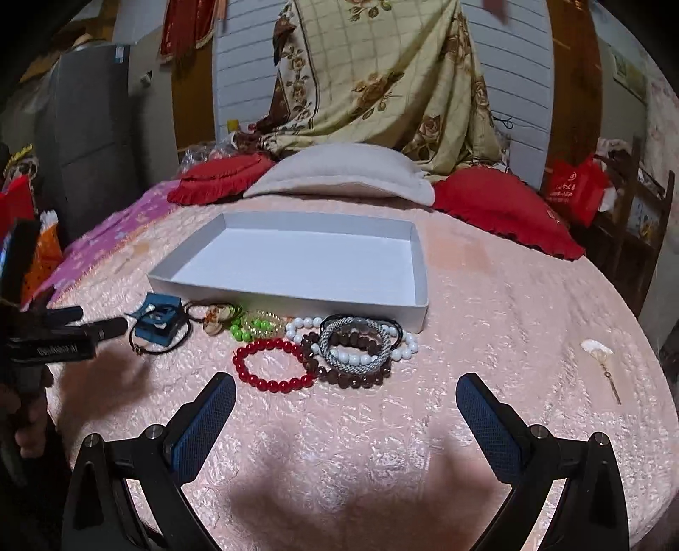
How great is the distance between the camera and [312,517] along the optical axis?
120mm

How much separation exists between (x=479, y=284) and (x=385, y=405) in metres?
0.215

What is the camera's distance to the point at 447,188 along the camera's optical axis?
1.802ft

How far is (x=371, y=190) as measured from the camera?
0.502m

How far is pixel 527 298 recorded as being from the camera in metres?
0.288

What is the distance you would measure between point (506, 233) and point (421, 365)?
38.6 centimetres

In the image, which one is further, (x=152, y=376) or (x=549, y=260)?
(x=549, y=260)

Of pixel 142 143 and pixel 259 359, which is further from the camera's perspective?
pixel 142 143

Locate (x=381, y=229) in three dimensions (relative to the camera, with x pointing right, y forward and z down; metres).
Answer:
(0.063, 0.398, -0.112)

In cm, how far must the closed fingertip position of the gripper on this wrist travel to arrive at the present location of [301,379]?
8.0

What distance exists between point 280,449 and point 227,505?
0.058 meters

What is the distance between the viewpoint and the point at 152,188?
75.4 centimetres

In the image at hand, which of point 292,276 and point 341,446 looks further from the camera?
point 292,276

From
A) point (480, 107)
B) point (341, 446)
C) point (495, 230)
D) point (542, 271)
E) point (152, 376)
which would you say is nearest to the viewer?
point (341, 446)

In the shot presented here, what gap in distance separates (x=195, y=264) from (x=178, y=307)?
0.131m

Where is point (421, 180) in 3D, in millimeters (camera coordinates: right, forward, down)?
(167, 491, -255)

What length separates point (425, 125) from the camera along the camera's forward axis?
0.824 m

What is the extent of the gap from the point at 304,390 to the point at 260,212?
1.101 ft

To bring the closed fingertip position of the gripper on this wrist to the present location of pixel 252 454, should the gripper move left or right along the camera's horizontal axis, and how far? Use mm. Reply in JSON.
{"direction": "left", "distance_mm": 62}

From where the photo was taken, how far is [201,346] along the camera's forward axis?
0.750ft

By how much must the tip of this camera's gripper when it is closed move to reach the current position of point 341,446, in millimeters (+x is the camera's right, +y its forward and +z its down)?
(-1, 31, 63)

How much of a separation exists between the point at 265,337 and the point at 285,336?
0.021 m

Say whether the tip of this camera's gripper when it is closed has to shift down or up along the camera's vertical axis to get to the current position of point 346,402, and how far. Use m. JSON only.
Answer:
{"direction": "down", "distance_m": 0.040}

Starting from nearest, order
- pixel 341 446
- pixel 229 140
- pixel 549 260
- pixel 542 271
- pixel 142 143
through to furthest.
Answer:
pixel 341 446 → pixel 542 271 → pixel 549 260 → pixel 229 140 → pixel 142 143

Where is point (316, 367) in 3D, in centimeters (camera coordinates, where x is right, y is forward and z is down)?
(-1.9, 20.1, 5.2)

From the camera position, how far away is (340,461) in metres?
0.152

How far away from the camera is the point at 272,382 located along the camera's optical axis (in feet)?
0.635
